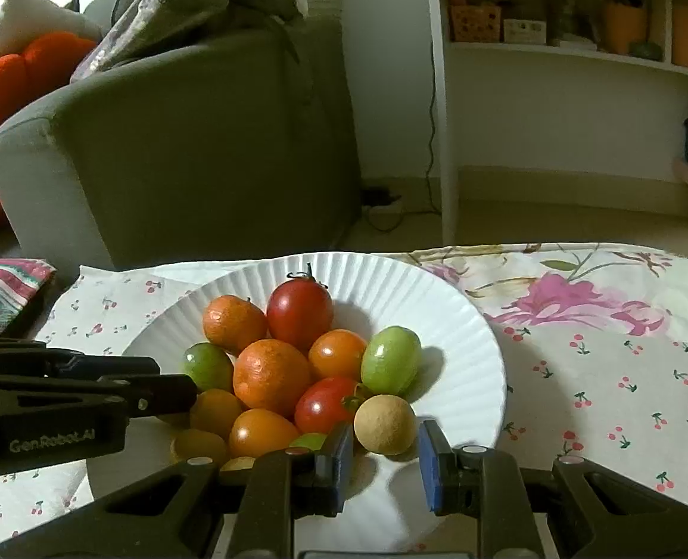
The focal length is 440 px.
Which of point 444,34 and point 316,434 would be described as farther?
point 444,34

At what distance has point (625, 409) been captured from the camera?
0.201 meters

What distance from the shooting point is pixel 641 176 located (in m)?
0.990

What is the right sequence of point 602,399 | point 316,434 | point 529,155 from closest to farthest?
1. point 316,434
2. point 602,399
3. point 529,155

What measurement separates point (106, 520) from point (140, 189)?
1.375ft

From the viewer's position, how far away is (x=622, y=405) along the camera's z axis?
204mm

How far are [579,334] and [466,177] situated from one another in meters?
0.956

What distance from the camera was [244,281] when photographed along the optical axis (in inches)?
11.21

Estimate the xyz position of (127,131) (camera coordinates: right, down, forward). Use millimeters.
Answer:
(-218, -152, 389)

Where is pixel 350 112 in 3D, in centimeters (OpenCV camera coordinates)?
(1.0, -40.1, 101.3)

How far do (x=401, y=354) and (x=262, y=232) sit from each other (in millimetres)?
494

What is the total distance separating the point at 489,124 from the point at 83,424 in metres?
1.123

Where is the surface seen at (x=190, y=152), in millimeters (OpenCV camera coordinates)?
(-180, -151, 484)

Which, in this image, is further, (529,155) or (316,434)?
(529,155)

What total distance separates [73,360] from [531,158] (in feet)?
3.736

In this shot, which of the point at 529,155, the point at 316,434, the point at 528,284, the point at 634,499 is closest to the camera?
the point at 634,499

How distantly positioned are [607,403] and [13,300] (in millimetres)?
508

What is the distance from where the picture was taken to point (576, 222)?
3.347ft

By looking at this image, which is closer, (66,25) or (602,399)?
(602,399)

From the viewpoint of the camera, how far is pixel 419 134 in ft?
3.518

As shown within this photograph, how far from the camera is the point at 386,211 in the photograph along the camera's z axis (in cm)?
113.0

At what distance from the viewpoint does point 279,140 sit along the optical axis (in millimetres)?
671

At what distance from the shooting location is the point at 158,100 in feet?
1.392
